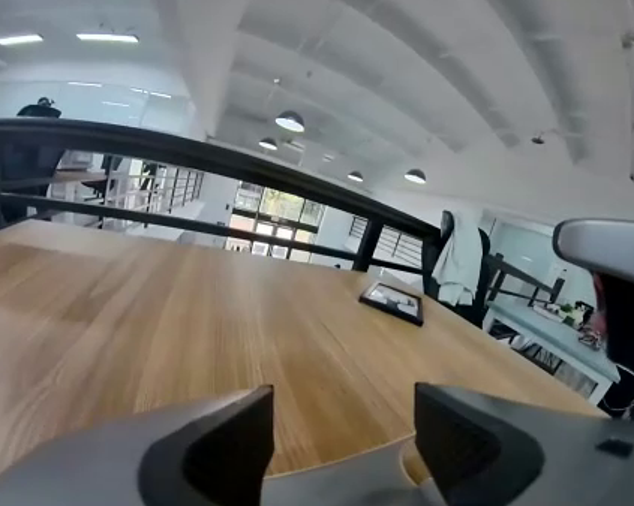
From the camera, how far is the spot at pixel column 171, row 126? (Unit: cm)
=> roughly 377.9 centimetres
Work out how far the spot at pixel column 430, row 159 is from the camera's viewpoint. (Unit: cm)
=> roughly 519.9 centimetres
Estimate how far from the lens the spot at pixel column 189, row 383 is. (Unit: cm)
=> roughly 17.1 centimetres
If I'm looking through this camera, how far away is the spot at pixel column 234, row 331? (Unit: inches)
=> roughly 10.6 inches
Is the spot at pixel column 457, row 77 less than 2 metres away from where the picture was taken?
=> no
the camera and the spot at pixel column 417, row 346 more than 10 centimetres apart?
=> yes
